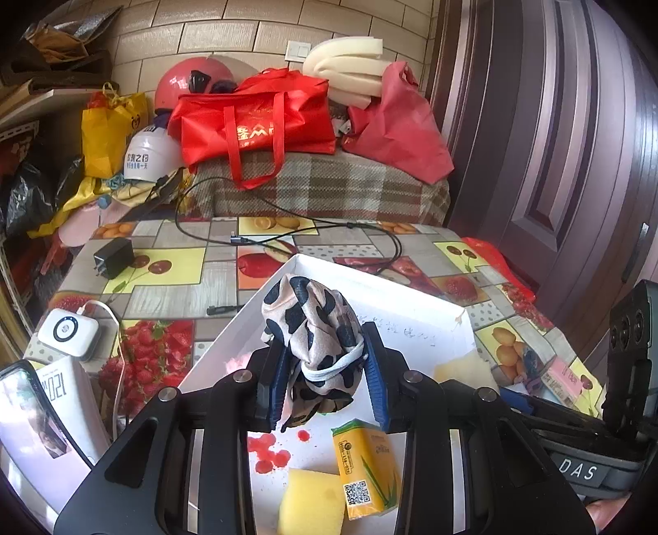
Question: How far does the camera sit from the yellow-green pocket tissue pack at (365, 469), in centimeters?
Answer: Roughly 11.8cm.

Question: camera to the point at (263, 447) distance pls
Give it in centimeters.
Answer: Roughly 16.0cm.

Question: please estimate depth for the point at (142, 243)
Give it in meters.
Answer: Roughly 0.357m.

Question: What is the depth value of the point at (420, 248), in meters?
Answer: Roughly 0.506m.

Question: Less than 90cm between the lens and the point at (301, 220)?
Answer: Yes.

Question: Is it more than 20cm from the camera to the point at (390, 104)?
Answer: Yes.

